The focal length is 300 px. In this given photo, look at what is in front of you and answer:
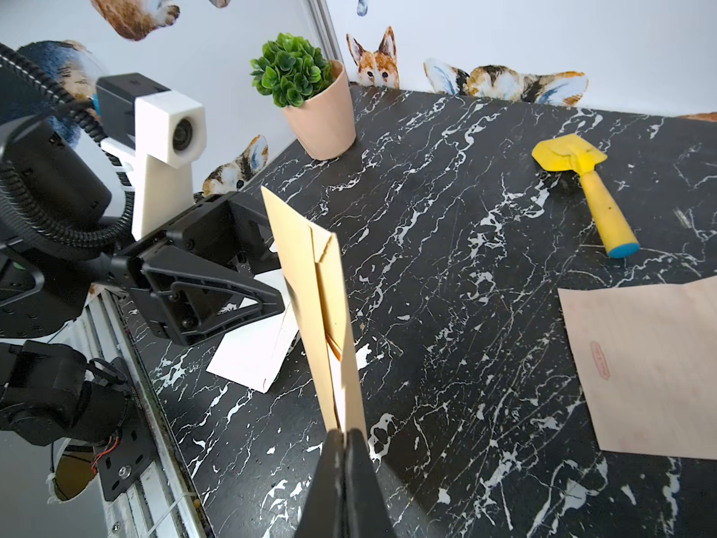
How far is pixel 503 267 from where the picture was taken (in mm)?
365

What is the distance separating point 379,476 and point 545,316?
8.83 inches

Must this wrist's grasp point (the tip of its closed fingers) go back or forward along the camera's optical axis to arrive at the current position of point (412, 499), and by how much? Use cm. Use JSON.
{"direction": "forward", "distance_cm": 17.3}

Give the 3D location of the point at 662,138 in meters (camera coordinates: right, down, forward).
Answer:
(0.383, -0.153, 0.397)

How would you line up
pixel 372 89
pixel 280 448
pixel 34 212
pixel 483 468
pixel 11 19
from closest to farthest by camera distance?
pixel 34 212, pixel 483 468, pixel 280 448, pixel 11 19, pixel 372 89

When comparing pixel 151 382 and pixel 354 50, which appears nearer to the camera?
pixel 151 382

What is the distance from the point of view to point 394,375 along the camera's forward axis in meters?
0.332

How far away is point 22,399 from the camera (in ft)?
0.930

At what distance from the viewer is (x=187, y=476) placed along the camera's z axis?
1.144 feet

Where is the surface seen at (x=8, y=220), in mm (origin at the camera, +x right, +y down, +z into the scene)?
(-205, -27, 168)

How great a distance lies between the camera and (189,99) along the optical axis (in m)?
0.159

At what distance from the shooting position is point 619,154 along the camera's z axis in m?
0.404

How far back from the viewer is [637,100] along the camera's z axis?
0.447 metres

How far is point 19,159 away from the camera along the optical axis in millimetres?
164

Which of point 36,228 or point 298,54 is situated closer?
point 36,228

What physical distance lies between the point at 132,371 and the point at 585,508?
1.885 feet

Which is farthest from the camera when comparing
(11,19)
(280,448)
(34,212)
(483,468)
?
(11,19)

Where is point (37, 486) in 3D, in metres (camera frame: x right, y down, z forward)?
(-0.441, 0.279, 0.391)

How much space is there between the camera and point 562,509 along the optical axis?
23.7 cm

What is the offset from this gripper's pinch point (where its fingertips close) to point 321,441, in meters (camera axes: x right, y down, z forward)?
(-0.037, 0.119, 0.222)

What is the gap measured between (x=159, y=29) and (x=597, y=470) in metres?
0.816

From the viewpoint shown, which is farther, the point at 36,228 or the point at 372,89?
the point at 372,89

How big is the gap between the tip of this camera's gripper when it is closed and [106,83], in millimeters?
190

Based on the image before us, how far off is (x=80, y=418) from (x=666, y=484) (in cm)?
57.0

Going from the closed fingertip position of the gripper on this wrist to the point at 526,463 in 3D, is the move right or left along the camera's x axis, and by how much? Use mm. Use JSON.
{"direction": "right", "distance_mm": 145}

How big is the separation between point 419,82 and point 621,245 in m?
0.518

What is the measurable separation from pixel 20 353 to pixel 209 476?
0.236m
